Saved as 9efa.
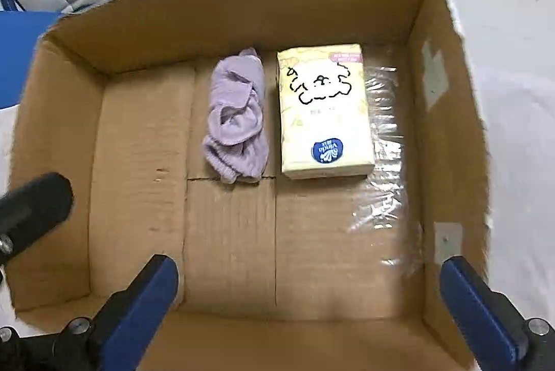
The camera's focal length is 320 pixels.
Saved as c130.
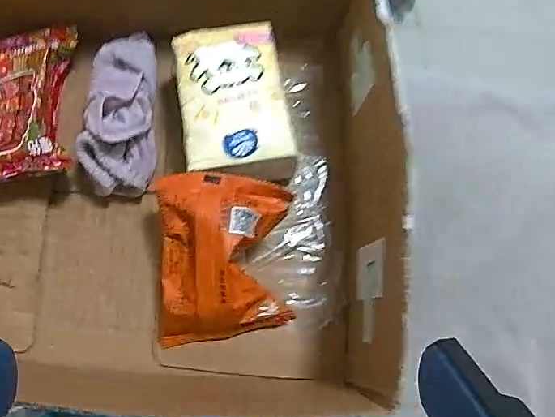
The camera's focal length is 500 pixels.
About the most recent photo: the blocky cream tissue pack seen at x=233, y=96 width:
6.6 centimeters.
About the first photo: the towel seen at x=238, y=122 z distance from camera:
24.4 centimeters.
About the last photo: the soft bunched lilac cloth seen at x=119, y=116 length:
10.9 centimeters.
